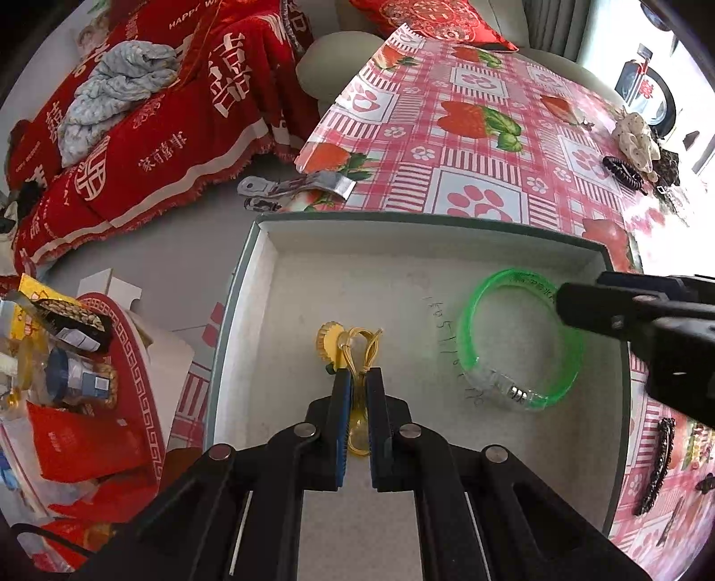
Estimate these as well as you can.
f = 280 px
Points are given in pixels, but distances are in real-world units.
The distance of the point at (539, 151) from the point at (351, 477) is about 29.5 cm.
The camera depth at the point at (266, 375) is 14.1 cm.
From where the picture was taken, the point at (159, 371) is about 39.7 cm away.
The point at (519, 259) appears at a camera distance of 14.0 cm.
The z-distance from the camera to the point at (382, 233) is 14.2 cm.
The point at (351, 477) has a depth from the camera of 11.8 cm.
